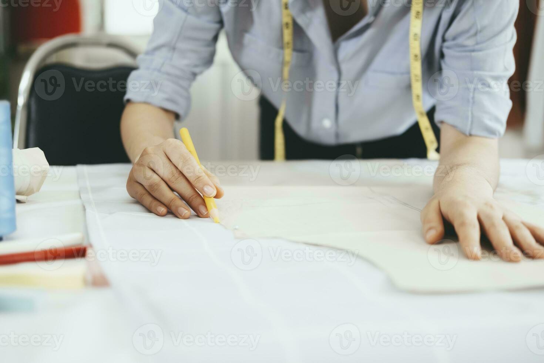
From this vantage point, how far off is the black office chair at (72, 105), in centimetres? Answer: 188
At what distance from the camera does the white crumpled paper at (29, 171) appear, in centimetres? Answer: 102
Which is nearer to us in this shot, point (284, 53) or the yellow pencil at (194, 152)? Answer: yellow pencil at (194, 152)
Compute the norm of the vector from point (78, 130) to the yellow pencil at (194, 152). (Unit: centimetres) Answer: 90
